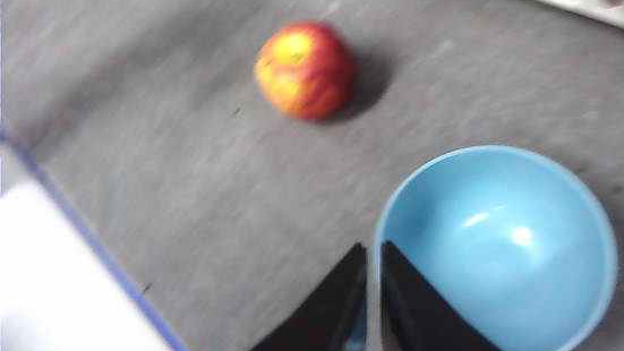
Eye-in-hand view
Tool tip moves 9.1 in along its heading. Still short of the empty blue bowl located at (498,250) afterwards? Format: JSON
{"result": false}

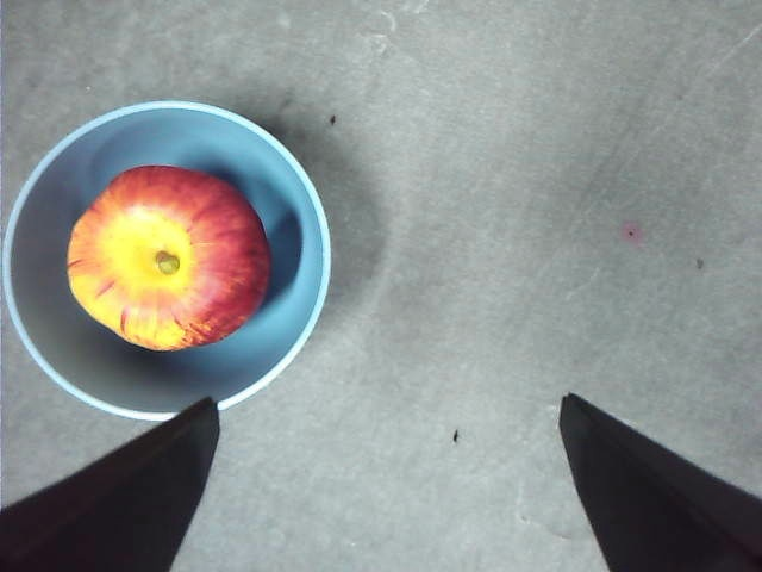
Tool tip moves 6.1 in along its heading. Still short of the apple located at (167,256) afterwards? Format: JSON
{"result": false}

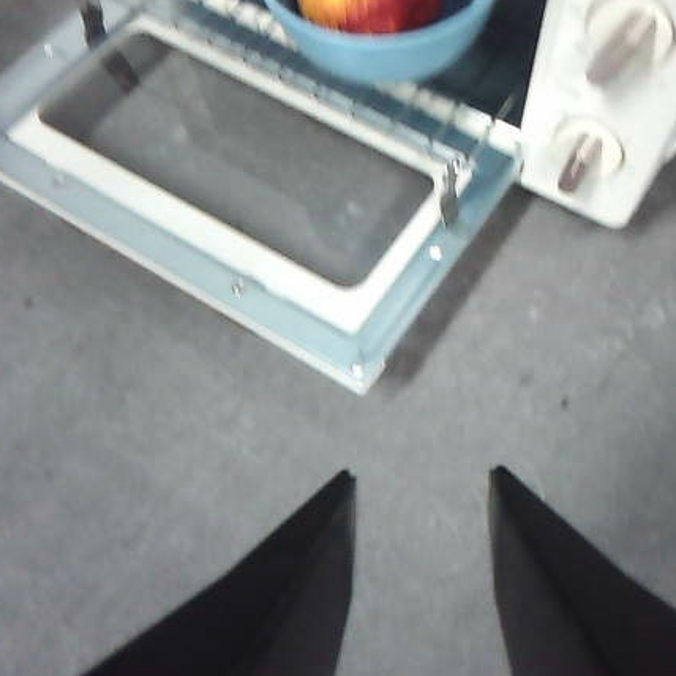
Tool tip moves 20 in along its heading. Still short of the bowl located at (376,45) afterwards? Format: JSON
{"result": false}

